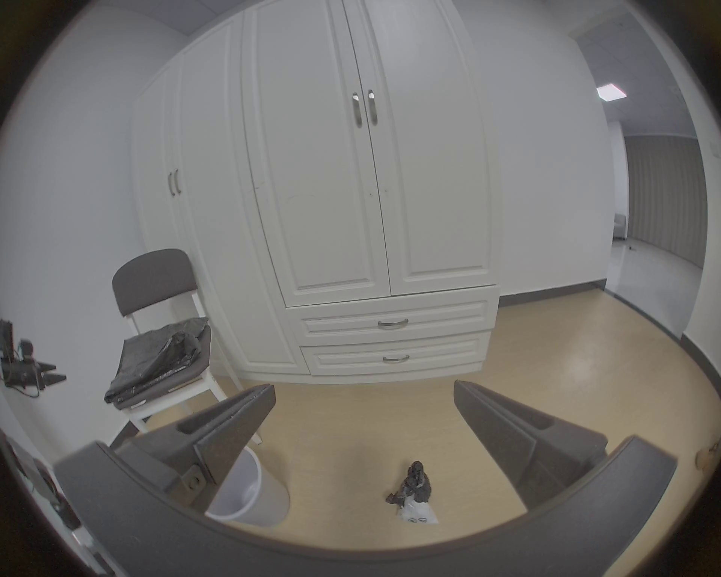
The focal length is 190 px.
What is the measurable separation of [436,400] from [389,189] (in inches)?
31.71

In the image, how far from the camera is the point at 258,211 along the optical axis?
1.923 feet

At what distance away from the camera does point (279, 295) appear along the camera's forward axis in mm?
705

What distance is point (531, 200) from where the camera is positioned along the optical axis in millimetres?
905

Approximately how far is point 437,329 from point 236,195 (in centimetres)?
86.6

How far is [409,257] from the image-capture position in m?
0.61

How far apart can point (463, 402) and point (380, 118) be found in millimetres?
661

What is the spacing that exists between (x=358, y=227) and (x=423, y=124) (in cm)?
36.9

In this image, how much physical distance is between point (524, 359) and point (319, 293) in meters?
1.02

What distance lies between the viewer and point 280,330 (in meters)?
0.77

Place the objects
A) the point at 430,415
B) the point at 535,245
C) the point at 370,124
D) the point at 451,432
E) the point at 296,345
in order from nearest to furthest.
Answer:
the point at 370,124, the point at 451,432, the point at 430,415, the point at 296,345, the point at 535,245

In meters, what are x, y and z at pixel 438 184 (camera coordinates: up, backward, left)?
(0.310, -0.512, -0.232)

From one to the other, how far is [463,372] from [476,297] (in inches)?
15.51

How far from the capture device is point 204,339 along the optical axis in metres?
0.59

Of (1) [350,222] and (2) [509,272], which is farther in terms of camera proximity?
(2) [509,272]

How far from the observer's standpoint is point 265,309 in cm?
73.8

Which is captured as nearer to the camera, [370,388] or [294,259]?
[294,259]

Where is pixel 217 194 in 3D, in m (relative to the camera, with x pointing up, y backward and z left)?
(0.347, -0.567, 0.516)

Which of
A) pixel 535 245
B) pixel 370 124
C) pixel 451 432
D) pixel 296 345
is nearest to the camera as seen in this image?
pixel 370 124

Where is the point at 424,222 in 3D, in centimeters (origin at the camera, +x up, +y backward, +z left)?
(20.4, -56.2, -19.6)

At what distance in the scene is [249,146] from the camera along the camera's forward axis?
49.9 cm

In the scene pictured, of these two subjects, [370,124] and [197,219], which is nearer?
[370,124]

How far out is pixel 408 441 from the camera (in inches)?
22.61
